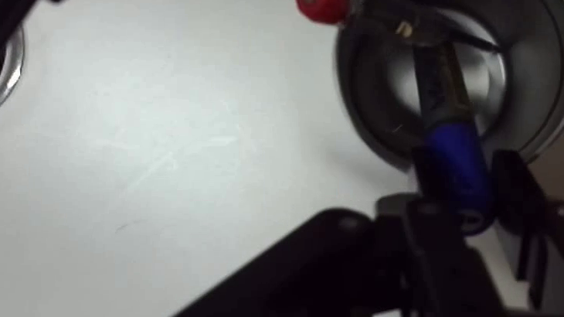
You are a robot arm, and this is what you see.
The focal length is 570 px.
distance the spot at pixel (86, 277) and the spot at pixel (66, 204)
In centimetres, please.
Best guess: 3.8cm.
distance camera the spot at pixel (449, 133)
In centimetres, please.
Looks like 16.9cm.
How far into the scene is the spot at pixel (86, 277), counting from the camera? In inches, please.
12.1in or so.
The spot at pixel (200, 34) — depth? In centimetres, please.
It's about 28.8cm away.
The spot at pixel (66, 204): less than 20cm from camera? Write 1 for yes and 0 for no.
0
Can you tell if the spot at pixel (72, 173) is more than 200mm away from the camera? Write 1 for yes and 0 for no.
1
